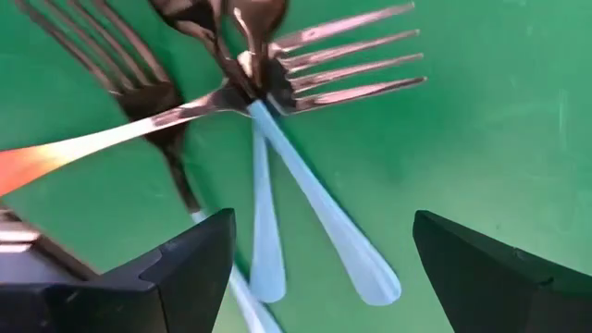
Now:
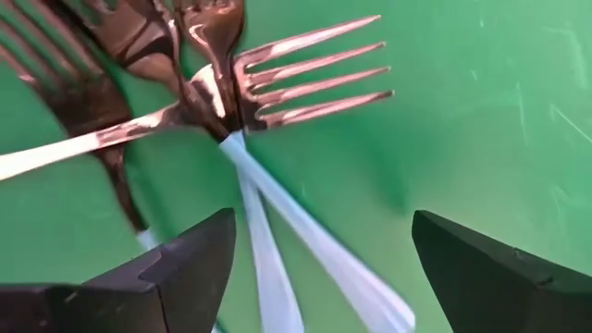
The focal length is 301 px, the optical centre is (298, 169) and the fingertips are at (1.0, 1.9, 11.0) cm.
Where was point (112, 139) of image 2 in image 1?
[165, 122]
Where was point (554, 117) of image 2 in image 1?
out of view
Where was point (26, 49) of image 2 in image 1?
[98, 51]
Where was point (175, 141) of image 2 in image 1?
[221, 123]
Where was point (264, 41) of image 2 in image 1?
[302, 25]
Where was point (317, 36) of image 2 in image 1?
[352, 22]
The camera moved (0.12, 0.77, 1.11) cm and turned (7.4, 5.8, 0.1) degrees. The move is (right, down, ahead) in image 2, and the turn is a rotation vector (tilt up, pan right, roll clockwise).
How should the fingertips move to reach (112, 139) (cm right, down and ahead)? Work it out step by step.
In image 1: (165, 122)
Lens distortion: small
Corrected for the turn = (165, 122) rotated by (-7.4, -5.8, -0.1) degrees = (129, 160)
Parallax in y = 160 - 139 = 21 px
Pixels from centre = 160 - 169 = -9 px
Depth = (focal length · move down - pixels from centre · move ahead) / parallax = (301 · 0.77 - (-9) · 1.11) / 21 = (231.77 - (-9.99)) / 21 = 241.76 / 21 = 11.5 cm
Right of the camera = (x - centre x) · depth / focal length = (112 - 298) · 11.5 / 301 = -7.1 cm
Down from the camera = (y - centre y) · depth / focal length = (139 - 169) · 11.5 / 301 = -1.1 cm
Offset = (right, down, depth) - fingertips = (-7.1, -1.1, 11.5) - (1.0, 1.9, 11.0) = (-8.1, -3.0, 0.5) cm
Would closing now pinch that exact spot? no
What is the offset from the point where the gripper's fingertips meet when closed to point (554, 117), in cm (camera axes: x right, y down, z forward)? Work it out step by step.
In image 1: out of view, so can't triangulate
Estimated depth ≈ 10.2 cm
Right of the camera = (x - centre x) · depth / focal length = (554 - 298) · 10.2 / 301 = 8.7 cm
Down from the camera = (y - centre y) · depth / focal length = (117 - 169) · 10.2 / 301 = -1.8 cm
Offset = (right, down, depth) - fingertips = (8.7, -1.8, 10.2) - (1.0, 1.9, 11.0) = (7.7, -3.7, -0.8) cm
Would closing now pinch that exact spot? no
